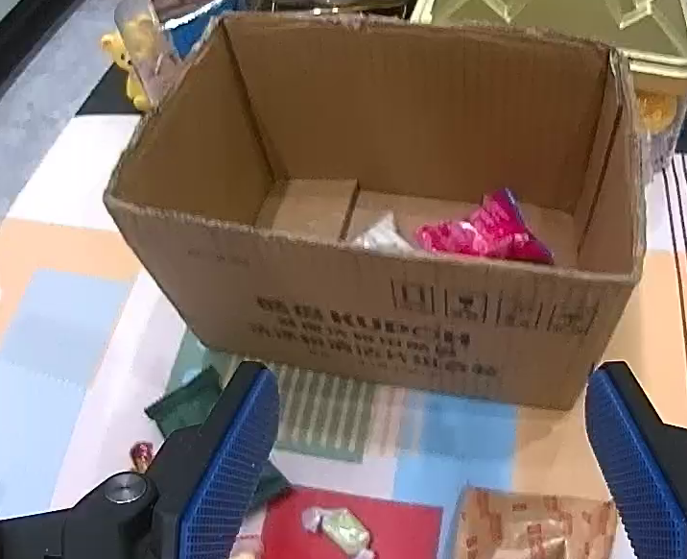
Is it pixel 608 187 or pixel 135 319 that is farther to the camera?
pixel 135 319

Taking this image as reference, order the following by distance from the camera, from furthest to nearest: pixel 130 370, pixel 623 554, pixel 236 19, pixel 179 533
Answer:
pixel 130 370, pixel 236 19, pixel 623 554, pixel 179 533

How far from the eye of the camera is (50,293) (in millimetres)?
431

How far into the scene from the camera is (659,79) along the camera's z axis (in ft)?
1.075

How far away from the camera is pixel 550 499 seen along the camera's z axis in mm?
279

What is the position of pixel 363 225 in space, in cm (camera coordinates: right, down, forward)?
(1.3, -3.7, 40.7)

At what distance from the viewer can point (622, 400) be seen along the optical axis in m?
0.101

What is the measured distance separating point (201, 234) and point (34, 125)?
49.91 inches

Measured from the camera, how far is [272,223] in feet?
1.366

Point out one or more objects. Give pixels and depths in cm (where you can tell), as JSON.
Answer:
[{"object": "tan snack bag", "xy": [533, 538], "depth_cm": 25.5}, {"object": "pink packet", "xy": [484, 231], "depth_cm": 34.2}, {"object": "open box", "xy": [388, 316], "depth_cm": 26.2}, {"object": "small wrapped candy", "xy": [343, 529], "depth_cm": 29.9}, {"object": "pale wrapper", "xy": [384, 235]}]

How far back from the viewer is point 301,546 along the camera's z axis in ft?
1.006

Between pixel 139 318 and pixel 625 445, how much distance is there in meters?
0.366

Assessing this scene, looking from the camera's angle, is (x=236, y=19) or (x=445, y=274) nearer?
(x=445, y=274)

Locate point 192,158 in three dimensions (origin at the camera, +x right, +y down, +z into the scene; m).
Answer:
(-0.088, -0.067, 0.328)

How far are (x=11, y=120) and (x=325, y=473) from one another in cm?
136.3

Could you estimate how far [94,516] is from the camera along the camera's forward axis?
0.079m

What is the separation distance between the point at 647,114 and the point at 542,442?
0.236 meters

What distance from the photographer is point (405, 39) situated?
30.4cm
